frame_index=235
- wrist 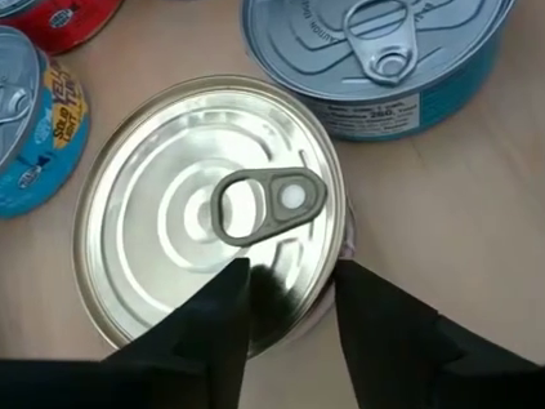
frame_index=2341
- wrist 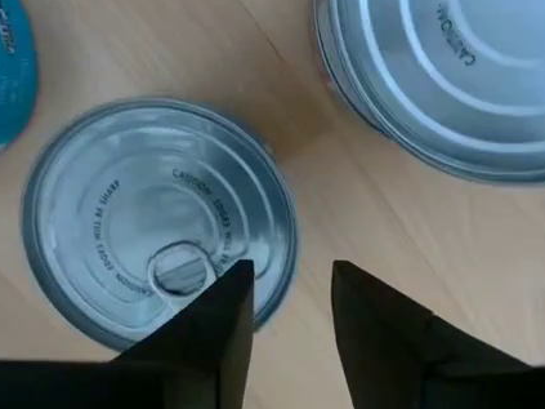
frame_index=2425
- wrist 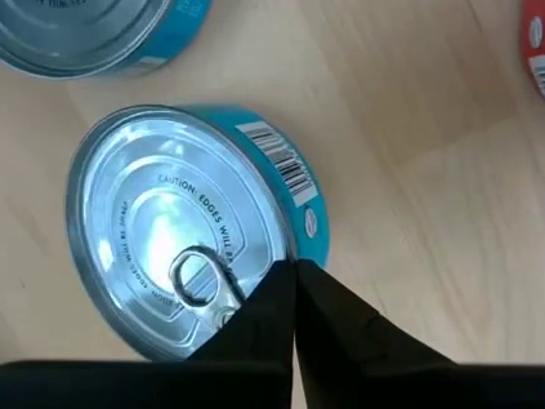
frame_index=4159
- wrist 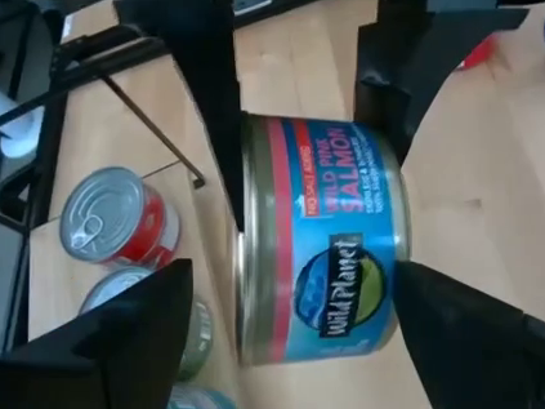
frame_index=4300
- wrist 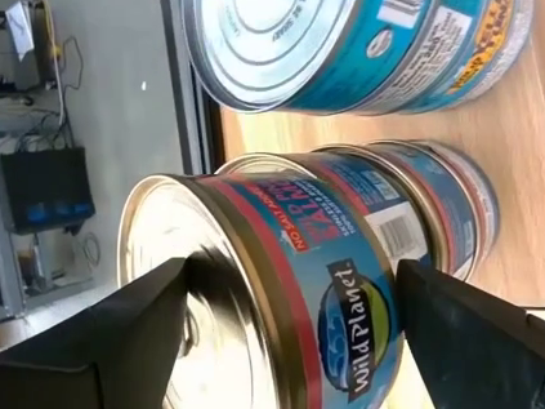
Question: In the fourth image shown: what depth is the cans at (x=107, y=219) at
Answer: 34.0 centimeters.

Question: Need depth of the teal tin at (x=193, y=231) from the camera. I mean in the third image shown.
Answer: 11.5 centimeters.

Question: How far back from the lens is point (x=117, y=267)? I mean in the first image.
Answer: 12.4 centimeters.

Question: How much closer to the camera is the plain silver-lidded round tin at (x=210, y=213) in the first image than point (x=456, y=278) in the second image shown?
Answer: 4.7 centimeters.

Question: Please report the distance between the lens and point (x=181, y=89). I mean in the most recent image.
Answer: 180.5 centimeters.

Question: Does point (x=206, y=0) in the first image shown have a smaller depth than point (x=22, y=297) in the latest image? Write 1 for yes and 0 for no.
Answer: 1

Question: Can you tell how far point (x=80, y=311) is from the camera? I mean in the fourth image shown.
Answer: 31.1 centimeters.

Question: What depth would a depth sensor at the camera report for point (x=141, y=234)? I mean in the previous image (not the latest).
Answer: 33.4 centimeters.

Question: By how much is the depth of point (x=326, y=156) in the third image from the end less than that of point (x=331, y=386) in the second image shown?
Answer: 3.0 centimeters.

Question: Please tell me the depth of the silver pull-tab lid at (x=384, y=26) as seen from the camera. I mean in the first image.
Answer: 12.9 centimeters.

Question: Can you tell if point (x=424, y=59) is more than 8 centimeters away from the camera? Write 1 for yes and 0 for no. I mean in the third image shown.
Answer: 1

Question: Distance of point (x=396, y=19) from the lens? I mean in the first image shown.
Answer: 12.8 centimeters.

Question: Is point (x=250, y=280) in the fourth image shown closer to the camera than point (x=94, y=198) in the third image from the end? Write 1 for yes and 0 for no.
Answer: 1

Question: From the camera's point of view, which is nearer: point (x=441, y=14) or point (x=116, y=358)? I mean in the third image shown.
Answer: Point (x=441, y=14).

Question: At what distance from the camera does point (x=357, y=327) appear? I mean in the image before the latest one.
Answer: 11.2 centimeters.

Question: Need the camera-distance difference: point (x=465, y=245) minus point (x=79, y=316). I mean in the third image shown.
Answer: -3.9 centimeters.

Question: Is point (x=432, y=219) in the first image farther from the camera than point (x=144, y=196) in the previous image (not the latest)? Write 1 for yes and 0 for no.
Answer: 0

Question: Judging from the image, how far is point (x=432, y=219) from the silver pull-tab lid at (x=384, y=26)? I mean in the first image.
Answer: 6.3 centimeters.

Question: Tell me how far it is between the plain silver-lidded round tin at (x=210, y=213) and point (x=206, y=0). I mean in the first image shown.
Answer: 12.5 centimeters.

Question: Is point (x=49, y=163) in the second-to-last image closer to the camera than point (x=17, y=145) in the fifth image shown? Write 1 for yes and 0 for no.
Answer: 1

